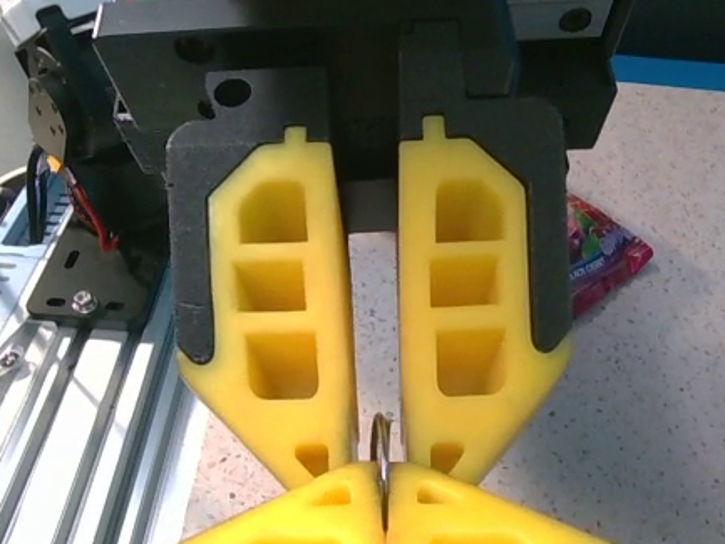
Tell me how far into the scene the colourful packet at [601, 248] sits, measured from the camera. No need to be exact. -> 428 mm
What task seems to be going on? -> Handling a small metal ring with grippers
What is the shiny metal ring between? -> The metal ring is between the tips of the yellow gripper fingers.
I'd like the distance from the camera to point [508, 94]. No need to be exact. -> 106 mm
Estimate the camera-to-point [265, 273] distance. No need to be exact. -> 103 mm
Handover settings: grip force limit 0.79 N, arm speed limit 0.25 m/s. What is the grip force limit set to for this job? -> 0.79 N
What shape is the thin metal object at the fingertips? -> It is curved like a ring or loop.
